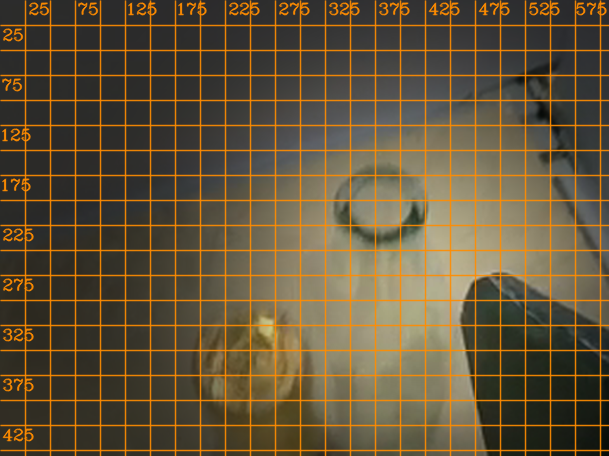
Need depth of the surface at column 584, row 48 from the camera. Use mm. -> 637 mm
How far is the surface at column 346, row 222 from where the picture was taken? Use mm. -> 334 mm
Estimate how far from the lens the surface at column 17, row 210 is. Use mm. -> 606 mm
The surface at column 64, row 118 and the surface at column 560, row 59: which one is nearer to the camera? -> The surface at column 64, row 118
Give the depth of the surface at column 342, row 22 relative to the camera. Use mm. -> 562 mm
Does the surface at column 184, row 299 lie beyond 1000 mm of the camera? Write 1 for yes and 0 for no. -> 0
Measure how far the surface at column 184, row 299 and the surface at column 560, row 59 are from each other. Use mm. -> 287 mm
